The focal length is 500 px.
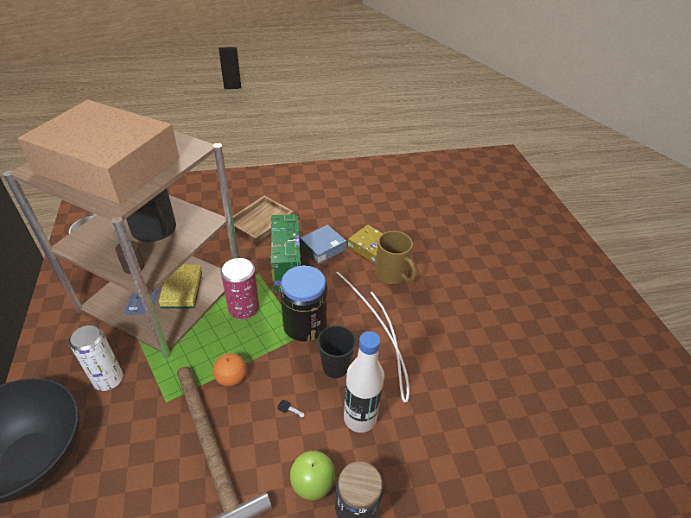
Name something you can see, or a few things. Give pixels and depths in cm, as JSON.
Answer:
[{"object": "box", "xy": [284, 246], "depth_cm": 106.8}, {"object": "sponge", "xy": [181, 288], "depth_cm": 104.6}, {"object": "can", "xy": [240, 288], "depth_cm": 96.5}]

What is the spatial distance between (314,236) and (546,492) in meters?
0.703

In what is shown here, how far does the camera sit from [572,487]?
816 mm

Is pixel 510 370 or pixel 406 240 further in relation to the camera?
pixel 406 240

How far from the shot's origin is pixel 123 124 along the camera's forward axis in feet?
2.600

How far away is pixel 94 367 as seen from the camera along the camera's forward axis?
84.9cm

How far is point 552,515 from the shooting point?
2.567ft

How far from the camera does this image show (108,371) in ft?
2.868

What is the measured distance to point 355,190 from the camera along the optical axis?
4.509 feet

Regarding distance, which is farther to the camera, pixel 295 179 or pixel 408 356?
pixel 295 179

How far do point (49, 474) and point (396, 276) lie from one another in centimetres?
72.3

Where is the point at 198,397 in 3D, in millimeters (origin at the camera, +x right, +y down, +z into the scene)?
(-261, 246, 879)

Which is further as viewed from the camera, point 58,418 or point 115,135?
point 58,418

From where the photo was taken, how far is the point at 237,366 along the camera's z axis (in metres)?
0.895

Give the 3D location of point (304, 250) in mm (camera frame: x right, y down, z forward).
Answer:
(-98, -20, 1189)

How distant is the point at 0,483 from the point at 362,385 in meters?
0.589

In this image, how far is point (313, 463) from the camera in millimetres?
751

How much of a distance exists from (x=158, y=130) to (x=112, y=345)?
451 millimetres
